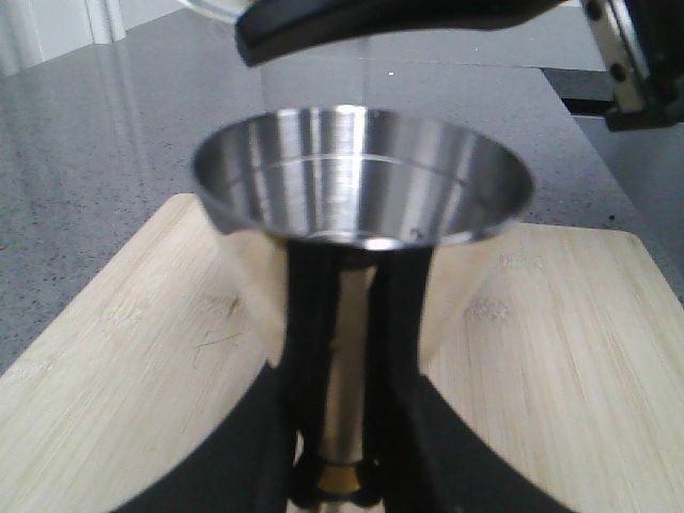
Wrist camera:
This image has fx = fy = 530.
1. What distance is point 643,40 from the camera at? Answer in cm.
About 11.3 centimetres
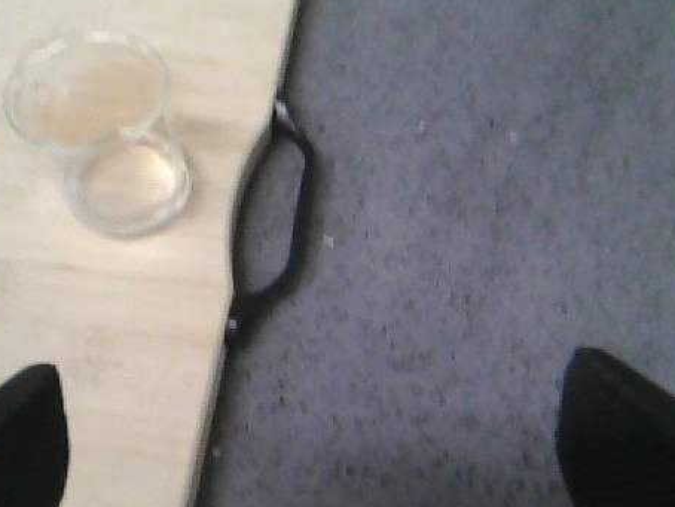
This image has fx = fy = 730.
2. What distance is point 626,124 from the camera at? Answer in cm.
About 31.1 centimetres
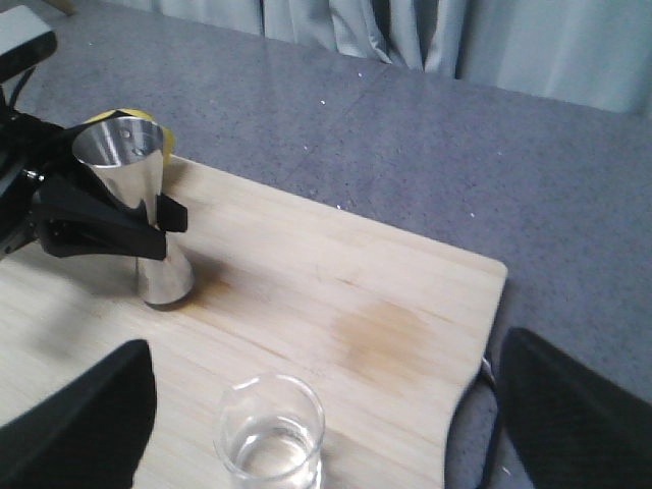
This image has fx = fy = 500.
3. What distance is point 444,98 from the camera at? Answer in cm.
About 60.4 centimetres
